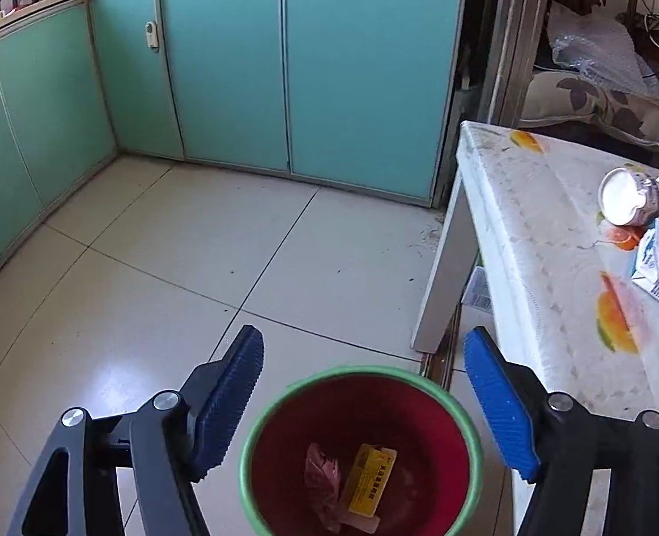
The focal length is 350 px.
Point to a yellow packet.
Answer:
(370, 478)

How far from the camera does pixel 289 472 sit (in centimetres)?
38.6

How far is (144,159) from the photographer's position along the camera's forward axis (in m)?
1.21

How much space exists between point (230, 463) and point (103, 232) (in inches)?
31.70

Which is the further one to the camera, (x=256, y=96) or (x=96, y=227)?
(x=96, y=227)

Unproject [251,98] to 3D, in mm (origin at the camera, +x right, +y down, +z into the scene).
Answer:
(-227, -467, 879)

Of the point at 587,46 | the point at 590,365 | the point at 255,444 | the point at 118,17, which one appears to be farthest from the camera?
the point at 118,17

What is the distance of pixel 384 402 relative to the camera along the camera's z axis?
16.24 inches

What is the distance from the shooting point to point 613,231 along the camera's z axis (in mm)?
229

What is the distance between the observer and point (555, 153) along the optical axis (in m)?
0.31

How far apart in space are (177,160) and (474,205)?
1.15m

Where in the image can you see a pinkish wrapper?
(324, 478)

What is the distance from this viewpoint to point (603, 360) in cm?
15.2

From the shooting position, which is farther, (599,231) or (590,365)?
(599,231)

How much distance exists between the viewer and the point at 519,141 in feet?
1.06

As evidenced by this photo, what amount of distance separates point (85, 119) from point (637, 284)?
1.56 m

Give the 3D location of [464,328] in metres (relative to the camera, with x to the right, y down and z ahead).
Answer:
(0.285, 0.133, 0.695)

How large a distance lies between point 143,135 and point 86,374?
0.90 m

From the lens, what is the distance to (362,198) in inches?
39.35
